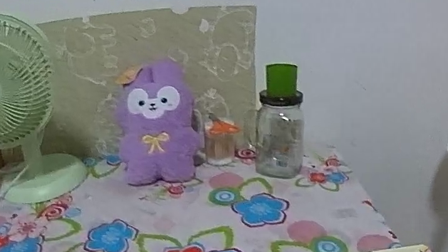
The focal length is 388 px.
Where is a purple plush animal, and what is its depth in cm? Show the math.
Position in the image: (157, 131)
Opposite edges: (120, 127), (193, 120)
Span in pixels = √((193 - 120)² + (127 - 120)²) = 73 px
Physical span ≈ 12.6 cm
Distance from the camera = focal length · physical span / span in pixels = 388 · 12.6 / 73 = 67.0 cm
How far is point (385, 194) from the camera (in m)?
0.859
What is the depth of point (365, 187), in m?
0.845
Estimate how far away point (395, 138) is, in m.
0.796
